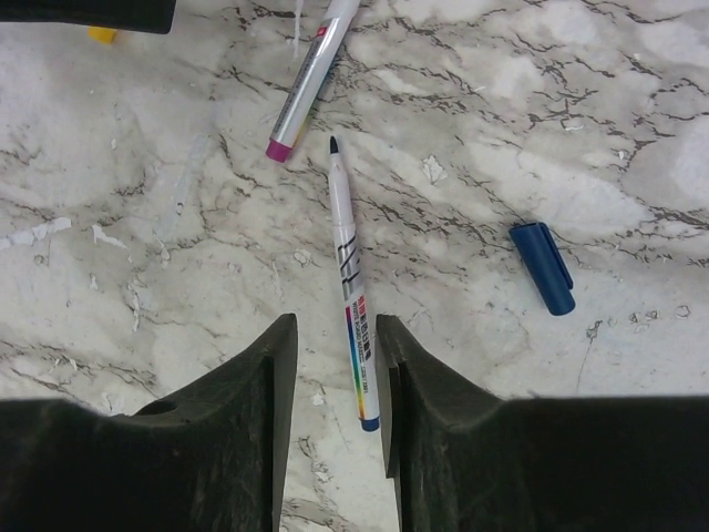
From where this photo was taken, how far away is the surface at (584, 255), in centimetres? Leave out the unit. 18.1
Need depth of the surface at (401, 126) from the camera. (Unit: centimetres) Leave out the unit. 17.7
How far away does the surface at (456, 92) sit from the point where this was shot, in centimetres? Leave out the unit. 17.1
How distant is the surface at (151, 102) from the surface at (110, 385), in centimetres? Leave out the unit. 14.7
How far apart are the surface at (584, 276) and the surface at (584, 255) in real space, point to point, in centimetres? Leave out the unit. 0.9
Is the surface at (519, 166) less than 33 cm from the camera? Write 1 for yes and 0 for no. 1
